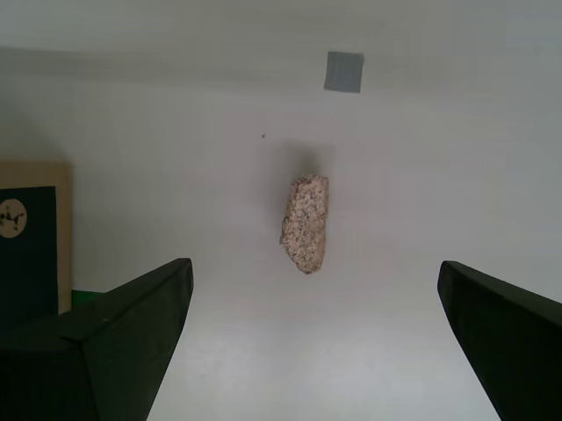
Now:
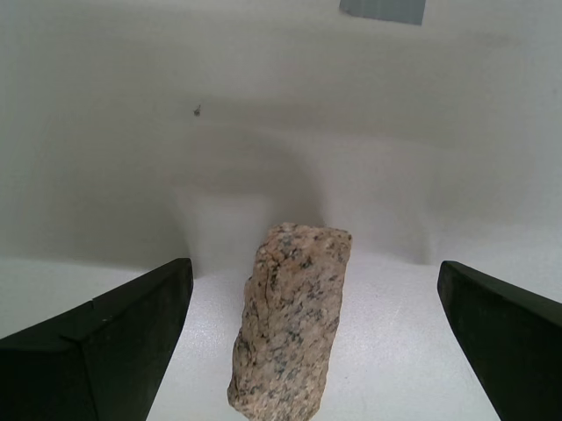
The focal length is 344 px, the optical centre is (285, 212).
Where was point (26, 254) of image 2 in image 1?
[186, 197]
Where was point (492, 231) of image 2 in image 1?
[404, 185]
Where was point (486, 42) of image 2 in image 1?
[389, 98]
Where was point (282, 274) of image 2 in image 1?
[300, 187]
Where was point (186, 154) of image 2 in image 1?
[258, 151]
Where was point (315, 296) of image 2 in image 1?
[313, 198]
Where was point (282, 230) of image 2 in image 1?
[300, 175]
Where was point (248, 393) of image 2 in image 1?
[287, 235]
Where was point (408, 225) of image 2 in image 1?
[361, 182]
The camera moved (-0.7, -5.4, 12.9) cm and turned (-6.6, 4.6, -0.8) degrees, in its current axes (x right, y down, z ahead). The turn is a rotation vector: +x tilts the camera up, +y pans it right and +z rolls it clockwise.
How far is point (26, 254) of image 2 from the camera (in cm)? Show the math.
Match in image 1: (186, 197)
Lens distortion: small
Corrected for the turn = (186, 197) rotated by (6.6, -4.6, 0.8) degrees = (154, 154)
Parallax in x = 154 − 26 = 128 px
Pixels from centre = 154 − 285 = -131 px
Depth = (focal length × move right − pixels from centre × move ahead) / parallax = (344 × (-0.7) − (-131) × 12.9) / 128 = (-240.8 − (-1689.9)) / 128 = 1449.1 / 128 = 11.3 cm
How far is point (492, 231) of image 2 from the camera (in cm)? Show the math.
Match in image 1: (404, 185)
Lens distortion: small
Corrected for the turn = (404, 185) rotated by (6.6, -4.6, 0.8) degrees = (376, 147)
Parallax in x = 376 − 492 = -116 px
Pixels from centre = 376 − 285 = 91 px
Depth = (focal length × move right − pixels from centre × move ahead) / parallax = (344 × (-0.7) − 91 × 12.9) / (-116) = (-240.8 − 1173.9) / (-116) = -1414.7 / (-116) = 12.2 cm
